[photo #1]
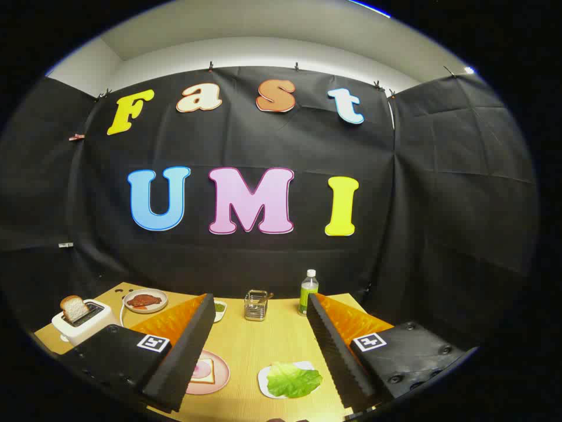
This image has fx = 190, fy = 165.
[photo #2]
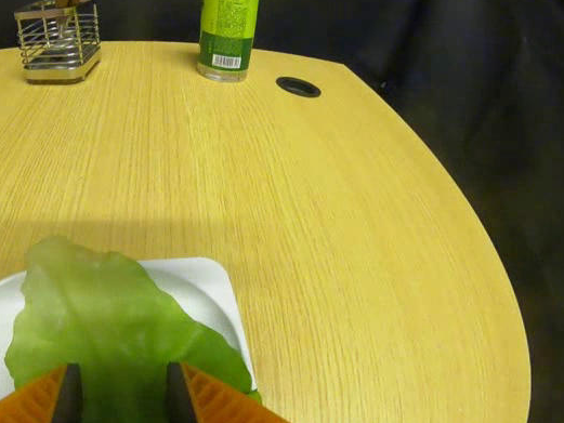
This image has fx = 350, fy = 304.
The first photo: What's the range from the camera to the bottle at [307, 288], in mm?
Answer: Approx. 608 mm
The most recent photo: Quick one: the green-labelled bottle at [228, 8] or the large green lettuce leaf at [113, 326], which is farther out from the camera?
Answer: The green-labelled bottle
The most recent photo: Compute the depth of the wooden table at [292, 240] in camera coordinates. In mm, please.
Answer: Approx. 234 mm
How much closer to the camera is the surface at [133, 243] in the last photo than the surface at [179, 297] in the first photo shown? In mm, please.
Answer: 501 mm
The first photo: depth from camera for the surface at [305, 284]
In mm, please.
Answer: Approx. 619 mm
